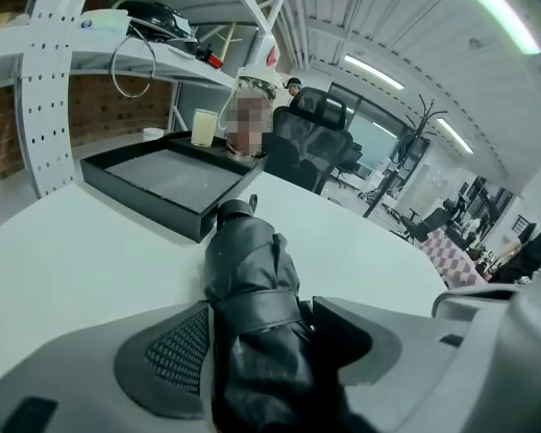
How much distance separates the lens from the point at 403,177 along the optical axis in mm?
3919

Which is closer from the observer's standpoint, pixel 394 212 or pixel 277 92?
pixel 277 92

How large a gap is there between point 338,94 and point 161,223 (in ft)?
16.480

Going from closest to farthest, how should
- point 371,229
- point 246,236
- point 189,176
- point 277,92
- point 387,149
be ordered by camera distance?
1. point 246,236
2. point 189,176
3. point 277,92
4. point 371,229
5. point 387,149

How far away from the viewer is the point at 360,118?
3.611 meters

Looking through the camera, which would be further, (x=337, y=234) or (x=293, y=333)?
(x=337, y=234)

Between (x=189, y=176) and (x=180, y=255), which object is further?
(x=189, y=176)

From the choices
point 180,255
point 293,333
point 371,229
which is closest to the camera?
point 293,333

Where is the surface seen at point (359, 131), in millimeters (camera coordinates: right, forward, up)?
(2424, 3758, 2312)

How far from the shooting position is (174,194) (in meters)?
0.189

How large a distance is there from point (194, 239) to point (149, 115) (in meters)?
1.317

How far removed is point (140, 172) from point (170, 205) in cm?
14.3

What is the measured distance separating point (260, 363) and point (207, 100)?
4.420 ft

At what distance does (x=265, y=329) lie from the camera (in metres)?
0.064

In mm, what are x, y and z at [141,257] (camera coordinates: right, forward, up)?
(-113, 111, -35)

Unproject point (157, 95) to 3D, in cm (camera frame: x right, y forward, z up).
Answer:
(-80.4, 83.4, 90.0)

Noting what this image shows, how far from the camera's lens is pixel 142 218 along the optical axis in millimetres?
143

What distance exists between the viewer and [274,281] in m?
0.085

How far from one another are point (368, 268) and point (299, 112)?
0.961 m

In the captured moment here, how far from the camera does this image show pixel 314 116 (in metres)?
0.858

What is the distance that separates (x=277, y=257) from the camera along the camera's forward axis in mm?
94

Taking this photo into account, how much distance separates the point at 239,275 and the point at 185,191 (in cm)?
17.2

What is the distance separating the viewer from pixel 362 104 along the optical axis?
344.2 centimetres
